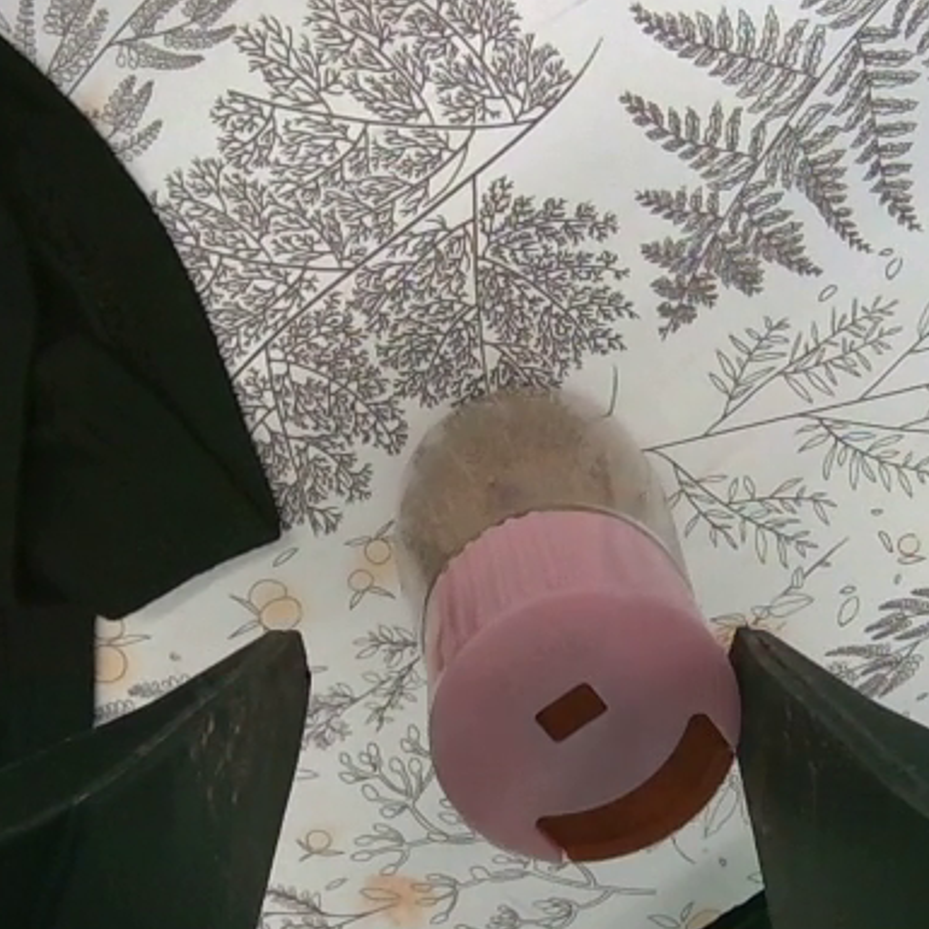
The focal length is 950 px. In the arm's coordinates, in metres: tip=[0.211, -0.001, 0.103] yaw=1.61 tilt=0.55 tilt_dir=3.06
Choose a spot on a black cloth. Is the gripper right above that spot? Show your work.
Black cloth: pixel (1, 442)
Going straight down, the gripper lands at: (515, 653)
Gap right in the image ≈ -0.107 m
Gap up in the image ≈ 0.019 m
Image right, in the arm's axes = (cos(yaw), sin(yaw)) = (cos(1.61), sin(1.61)) = (-0.039, 0.999)
Image up, in the arm's axes = (-sin(yaw), cos(yaw)) = (-0.999, -0.039)
Move = gap right · image right + gap up · image up = -0.107 · (-0.039, 0.999) + 0.019 · (-0.999, -0.039) = (-0.015, -0.108) m
Target = tip + move = (0.211, -0.001) + (-0.015, -0.108) = (0.196, -0.109) m
Length of the move = √((-0.015)² + (-0.108)²) = 0.109 m
Lined up (within 0.02 m)? 0.109 ≥ 0.02, so no
